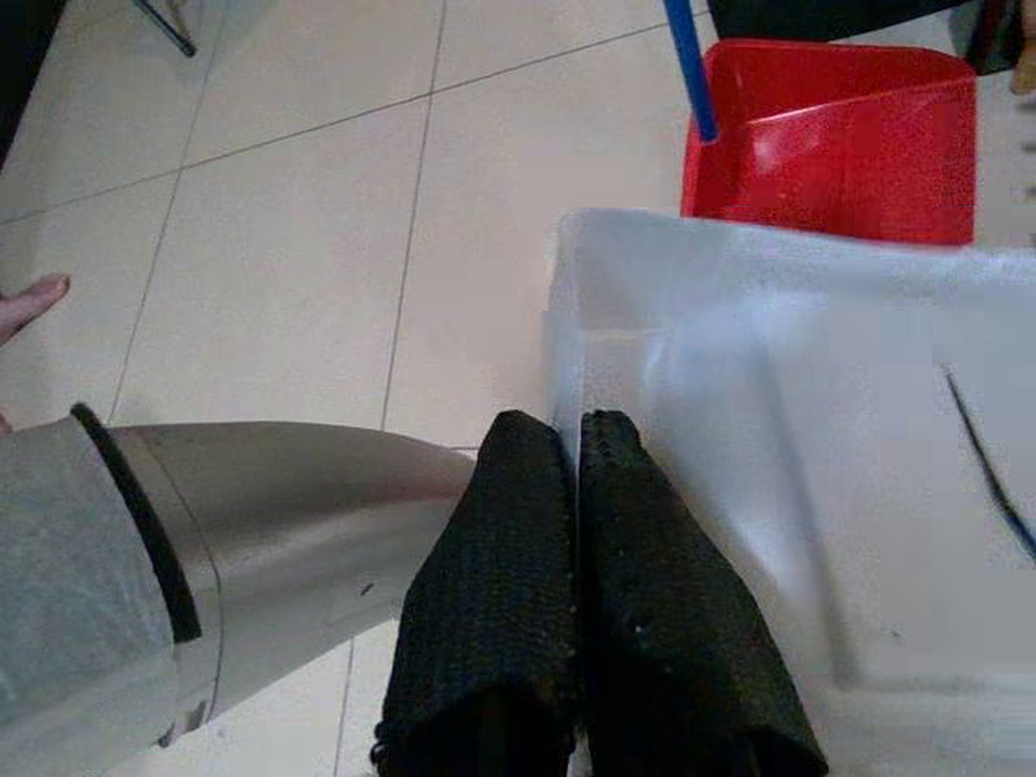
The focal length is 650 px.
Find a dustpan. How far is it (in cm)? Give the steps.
Location: (834, 136)
Opposite edges: (691, 108), (975, 148)
Size in the image = sqrt((975 - 691)^2 + (148 - 108)^2) = 287 px
Physical size: about 27.9 cm
Distance = focal length * physical size / size in the image = 650 * 27.9 / 287 = 63.2 cm
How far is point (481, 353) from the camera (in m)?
0.819
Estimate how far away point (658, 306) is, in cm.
12.2
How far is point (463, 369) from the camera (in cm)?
82.2
